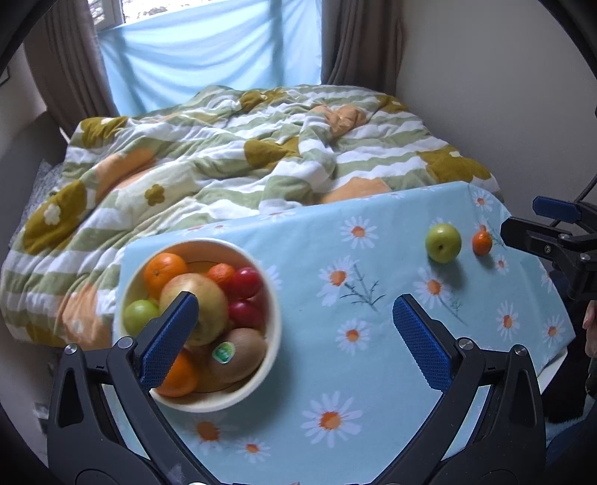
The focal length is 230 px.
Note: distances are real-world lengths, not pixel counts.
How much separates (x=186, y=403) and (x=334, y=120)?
2.836 feet

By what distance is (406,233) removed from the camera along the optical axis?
1.010ft

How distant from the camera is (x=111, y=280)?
0.444 meters

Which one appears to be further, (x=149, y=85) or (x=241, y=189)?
(x=149, y=85)

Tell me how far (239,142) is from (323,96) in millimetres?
576

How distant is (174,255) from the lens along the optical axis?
0.240m

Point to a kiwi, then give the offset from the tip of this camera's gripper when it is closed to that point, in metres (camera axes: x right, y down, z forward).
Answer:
(238, 352), offset (-0.053, 0.077, 0.051)

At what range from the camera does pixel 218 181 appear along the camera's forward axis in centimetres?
62.9

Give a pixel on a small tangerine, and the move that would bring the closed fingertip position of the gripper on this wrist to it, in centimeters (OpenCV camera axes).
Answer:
[221, 274], offset (-8.1, 1.4, 10.3)

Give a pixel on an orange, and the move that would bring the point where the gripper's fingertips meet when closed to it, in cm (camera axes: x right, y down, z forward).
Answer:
[165,270], offset (-14.4, 1.1, 8.9)

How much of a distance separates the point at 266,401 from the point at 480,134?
1.075 metres

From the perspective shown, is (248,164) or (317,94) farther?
(317,94)

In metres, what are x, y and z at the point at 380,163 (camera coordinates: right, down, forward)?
(0.256, -0.199, 0.656)

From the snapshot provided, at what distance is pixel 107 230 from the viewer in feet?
1.663

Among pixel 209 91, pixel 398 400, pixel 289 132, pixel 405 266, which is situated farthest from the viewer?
pixel 209 91

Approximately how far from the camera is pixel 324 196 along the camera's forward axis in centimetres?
57.4

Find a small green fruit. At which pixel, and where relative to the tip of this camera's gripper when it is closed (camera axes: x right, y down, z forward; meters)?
(140,315), offset (-0.166, 0.057, 0.058)

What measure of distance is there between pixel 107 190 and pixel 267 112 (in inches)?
27.40

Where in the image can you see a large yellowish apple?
(208, 302)

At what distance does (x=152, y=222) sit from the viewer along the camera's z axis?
1.833 ft

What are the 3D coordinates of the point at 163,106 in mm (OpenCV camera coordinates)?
(-830, -754, 1107)

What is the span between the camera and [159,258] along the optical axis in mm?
231

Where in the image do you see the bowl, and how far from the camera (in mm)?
(274, 328), 203 mm
